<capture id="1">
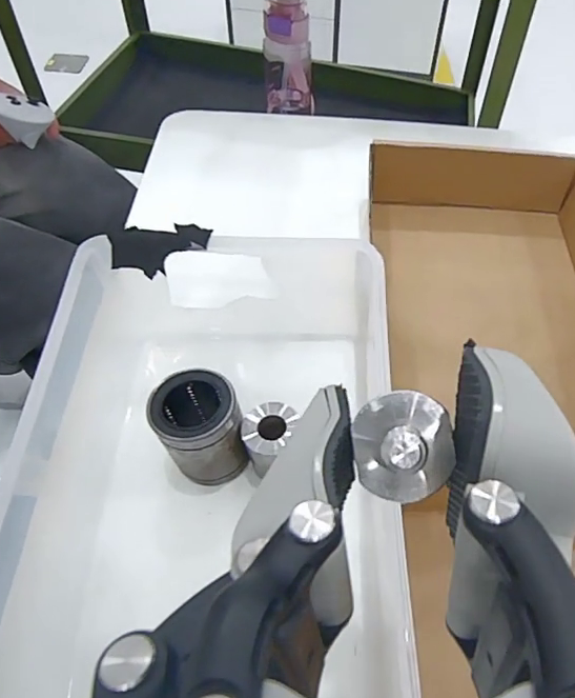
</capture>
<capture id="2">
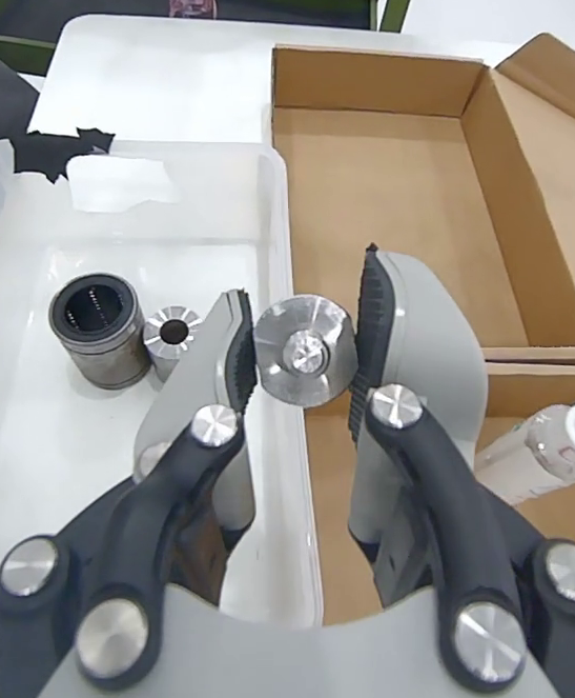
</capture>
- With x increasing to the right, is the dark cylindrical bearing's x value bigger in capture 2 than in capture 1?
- no
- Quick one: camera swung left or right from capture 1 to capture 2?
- right
